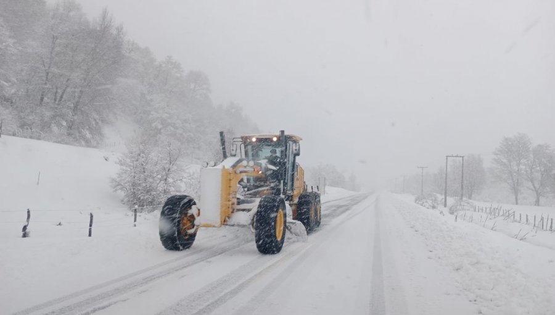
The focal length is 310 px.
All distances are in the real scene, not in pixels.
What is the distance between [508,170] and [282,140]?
179 ft

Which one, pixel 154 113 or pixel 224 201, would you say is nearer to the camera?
pixel 224 201

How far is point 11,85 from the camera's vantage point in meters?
20.6

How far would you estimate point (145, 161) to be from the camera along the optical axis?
13.9 metres

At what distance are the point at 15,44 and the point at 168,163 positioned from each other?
16558 millimetres

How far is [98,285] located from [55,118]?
22.5 metres

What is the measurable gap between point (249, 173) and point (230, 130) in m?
21.5

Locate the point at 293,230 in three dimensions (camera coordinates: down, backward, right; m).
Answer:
(1.98, -8.62, 0.45)

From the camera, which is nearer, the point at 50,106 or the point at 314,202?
the point at 314,202

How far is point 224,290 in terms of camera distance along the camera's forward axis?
453 cm

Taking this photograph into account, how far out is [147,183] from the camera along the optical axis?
45.7ft

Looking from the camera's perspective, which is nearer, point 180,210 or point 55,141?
point 180,210

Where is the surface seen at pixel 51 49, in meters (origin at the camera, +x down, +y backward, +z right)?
(-7.83, -22.77, -16.35)

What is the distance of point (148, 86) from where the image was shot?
41.2m

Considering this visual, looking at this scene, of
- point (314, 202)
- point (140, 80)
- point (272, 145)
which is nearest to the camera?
point (272, 145)

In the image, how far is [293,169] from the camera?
31.3ft

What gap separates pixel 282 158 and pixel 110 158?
550 inches

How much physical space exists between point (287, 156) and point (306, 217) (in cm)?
239

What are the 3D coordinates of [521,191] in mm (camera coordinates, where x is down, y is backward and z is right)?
(5582, -51312, 39775)

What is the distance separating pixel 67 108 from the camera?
22844 mm

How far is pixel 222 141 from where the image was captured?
815 centimetres

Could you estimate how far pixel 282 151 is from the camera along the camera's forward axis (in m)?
8.90

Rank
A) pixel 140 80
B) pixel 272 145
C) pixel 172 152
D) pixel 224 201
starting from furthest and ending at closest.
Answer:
pixel 140 80 > pixel 172 152 > pixel 272 145 > pixel 224 201
